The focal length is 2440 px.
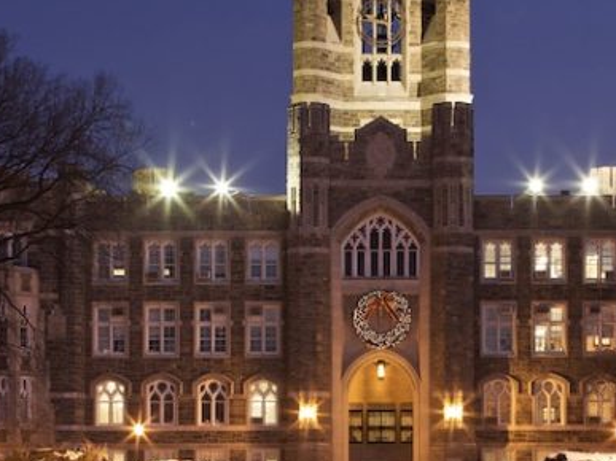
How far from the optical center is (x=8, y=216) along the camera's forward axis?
62060 mm

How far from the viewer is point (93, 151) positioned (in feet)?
192

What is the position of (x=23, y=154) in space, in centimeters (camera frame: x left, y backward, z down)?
(672, -5770, -178)

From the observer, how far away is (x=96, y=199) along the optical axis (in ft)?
259

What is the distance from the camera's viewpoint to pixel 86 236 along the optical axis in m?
68.2

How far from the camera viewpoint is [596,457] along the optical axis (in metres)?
73.4

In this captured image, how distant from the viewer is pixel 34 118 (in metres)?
57.6

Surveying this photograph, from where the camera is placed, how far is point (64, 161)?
5836 cm

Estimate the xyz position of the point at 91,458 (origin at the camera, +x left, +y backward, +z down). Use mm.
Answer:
(6313, -71465, 6665)

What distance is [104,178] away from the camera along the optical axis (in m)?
60.3

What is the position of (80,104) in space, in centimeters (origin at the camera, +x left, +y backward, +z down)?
(545, -5851, -303)

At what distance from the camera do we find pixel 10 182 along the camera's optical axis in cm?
5746
